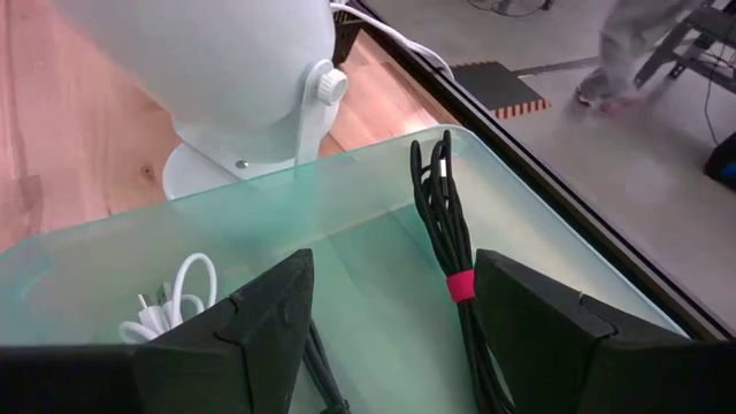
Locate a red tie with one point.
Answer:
(461, 285)

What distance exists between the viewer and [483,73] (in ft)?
6.858

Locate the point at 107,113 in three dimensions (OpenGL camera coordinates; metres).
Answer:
(-0.206, 0.072, -0.295)

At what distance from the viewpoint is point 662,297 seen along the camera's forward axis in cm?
25.5

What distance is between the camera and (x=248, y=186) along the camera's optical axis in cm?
19.4

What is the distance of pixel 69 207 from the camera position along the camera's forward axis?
235mm

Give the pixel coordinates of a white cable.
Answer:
(173, 305)

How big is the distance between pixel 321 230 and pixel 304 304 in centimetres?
16.6

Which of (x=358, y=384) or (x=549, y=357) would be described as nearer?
(x=549, y=357)

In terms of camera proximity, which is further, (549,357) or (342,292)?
(342,292)

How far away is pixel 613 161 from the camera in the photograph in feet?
5.992

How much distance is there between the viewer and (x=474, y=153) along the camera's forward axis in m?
0.275

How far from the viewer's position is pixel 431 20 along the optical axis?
2479 millimetres

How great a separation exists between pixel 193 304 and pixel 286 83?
0.132m

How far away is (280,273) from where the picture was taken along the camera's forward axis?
0.087 metres

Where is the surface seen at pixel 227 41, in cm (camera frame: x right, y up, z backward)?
(-5.3, 6.2, -14.3)

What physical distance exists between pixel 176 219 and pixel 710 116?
3033 mm

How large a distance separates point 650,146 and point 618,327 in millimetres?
2418

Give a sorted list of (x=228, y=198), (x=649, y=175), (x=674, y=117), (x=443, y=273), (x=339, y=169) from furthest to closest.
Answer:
1. (x=674, y=117)
2. (x=649, y=175)
3. (x=443, y=273)
4. (x=339, y=169)
5. (x=228, y=198)
